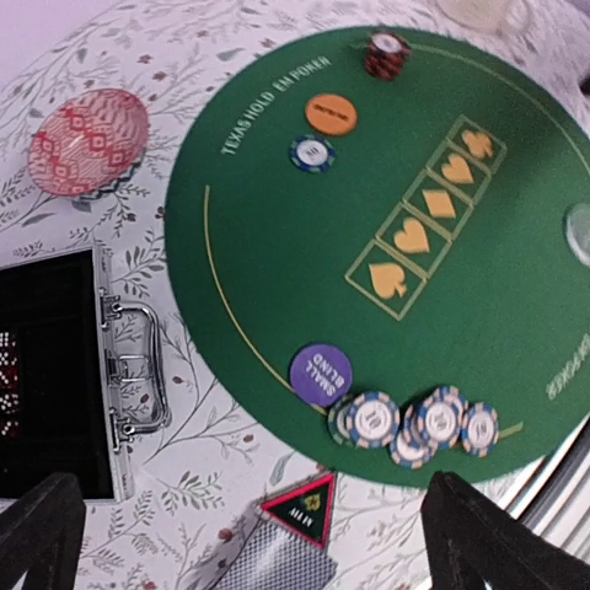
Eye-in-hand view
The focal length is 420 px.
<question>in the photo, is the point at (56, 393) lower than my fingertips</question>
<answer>No.</answer>
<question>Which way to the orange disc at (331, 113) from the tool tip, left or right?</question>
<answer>Right.</answer>
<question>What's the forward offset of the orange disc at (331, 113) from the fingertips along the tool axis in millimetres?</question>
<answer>347 millimetres.</answer>
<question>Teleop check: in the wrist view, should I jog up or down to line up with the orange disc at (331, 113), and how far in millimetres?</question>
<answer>Up 78 millimetres.</answer>
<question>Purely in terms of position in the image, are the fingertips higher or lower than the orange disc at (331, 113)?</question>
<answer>Lower.</answer>
